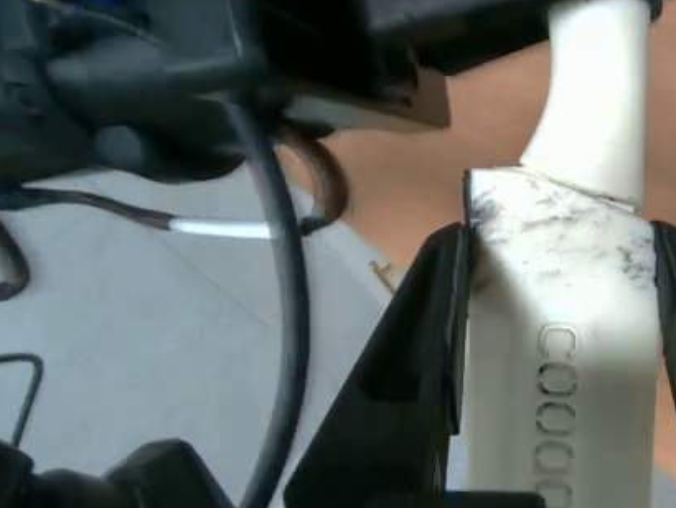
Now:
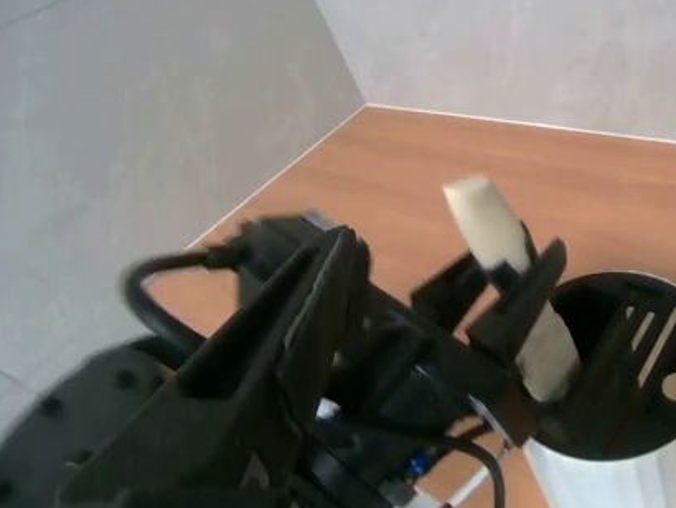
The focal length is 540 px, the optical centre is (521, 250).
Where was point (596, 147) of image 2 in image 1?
out of view
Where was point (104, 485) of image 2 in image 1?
on the gripper
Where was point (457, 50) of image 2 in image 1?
out of view
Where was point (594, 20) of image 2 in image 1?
out of view
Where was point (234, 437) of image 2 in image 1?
on the gripper
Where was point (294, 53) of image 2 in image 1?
out of view
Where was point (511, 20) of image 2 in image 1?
out of view
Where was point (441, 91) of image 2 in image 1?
out of view
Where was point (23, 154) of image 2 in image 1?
out of view
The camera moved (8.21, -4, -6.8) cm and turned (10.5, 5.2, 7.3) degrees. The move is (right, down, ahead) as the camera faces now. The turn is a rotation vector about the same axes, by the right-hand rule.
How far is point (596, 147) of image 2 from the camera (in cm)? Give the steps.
In image 1: out of view, so can't triangulate
Estimated depth ≈ 84.8 cm
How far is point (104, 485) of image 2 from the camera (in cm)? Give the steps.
In image 1: it moves with the camera, so can't triangulate
Estimated depth ≈ 6.1 cm
